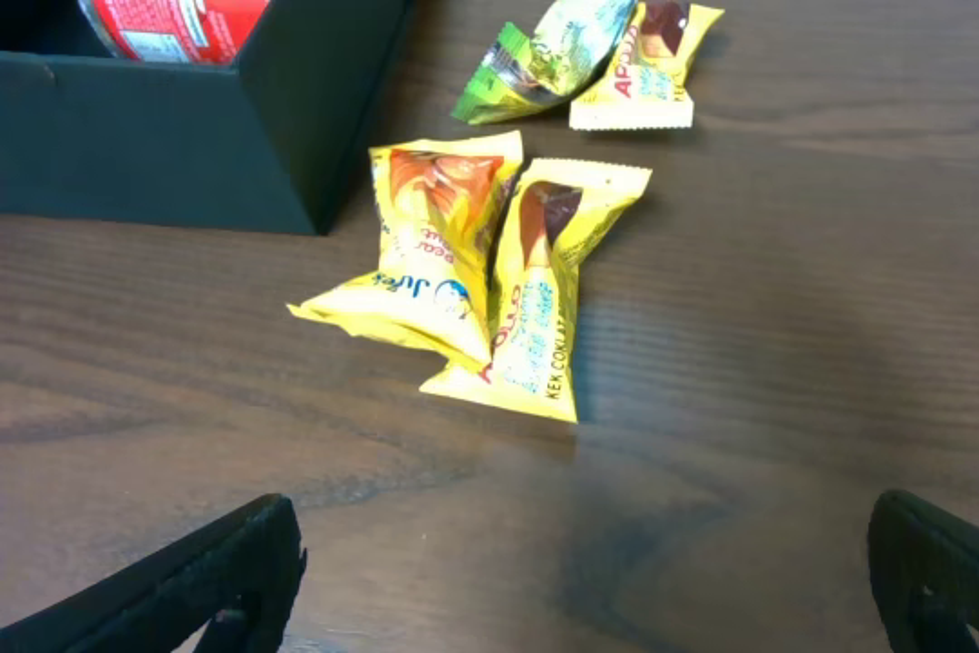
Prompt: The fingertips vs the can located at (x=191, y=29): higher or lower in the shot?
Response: The fingertips are lower in the shot.

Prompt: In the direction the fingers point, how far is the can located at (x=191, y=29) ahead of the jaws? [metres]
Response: I'd say 0.159 metres.

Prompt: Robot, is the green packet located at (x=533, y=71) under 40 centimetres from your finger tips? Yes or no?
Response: Yes

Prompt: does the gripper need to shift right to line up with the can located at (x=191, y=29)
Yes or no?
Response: No

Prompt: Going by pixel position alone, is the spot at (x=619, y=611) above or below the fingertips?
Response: The spot at (x=619, y=611) appears below the fingertips in the frame.

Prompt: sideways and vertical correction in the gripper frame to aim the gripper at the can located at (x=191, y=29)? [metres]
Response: Go 0.137 metres to the left and 0.080 metres up.

